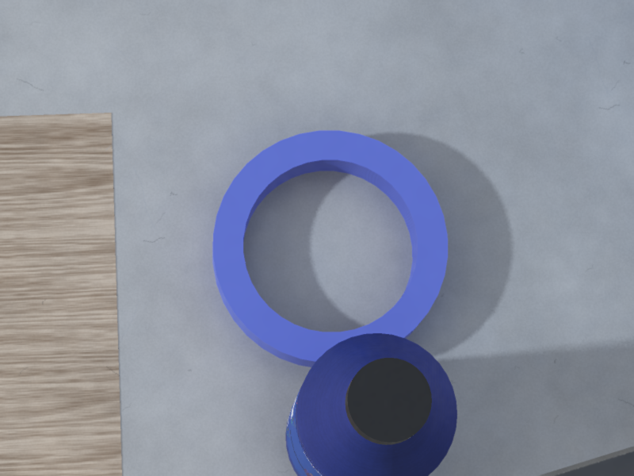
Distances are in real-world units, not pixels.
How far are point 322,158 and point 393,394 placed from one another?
7.57 inches

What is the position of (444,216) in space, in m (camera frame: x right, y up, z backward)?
(0.057, 0.009, -0.912)

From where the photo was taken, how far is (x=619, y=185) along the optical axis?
0.919 m

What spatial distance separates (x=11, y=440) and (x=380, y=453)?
210 mm

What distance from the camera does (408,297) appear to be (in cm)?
88.0

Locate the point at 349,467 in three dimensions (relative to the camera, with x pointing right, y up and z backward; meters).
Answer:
(0.012, -0.085, -0.757)

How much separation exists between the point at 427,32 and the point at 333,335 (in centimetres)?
15.0

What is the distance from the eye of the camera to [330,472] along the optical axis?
765 millimetres

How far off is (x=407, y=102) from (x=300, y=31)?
58 millimetres

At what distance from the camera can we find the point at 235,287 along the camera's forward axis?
877 mm

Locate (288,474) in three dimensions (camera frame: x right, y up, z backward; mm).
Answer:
(-12, -103, -889)

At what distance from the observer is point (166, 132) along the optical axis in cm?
91.2

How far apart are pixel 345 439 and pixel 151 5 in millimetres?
265

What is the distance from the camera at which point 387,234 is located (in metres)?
0.909

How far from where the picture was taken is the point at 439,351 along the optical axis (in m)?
0.901

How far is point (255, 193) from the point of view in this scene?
0.885 m

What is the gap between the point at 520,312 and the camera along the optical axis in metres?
0.906

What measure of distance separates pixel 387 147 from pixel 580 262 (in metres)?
0.103
